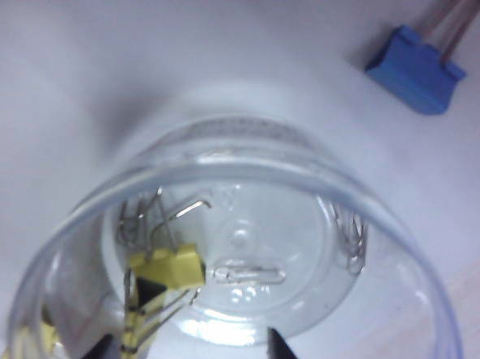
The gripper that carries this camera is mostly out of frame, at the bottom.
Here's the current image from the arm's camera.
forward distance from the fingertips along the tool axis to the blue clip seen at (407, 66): 5.0cm
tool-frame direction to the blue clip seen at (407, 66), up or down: up
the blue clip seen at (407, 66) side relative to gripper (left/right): right
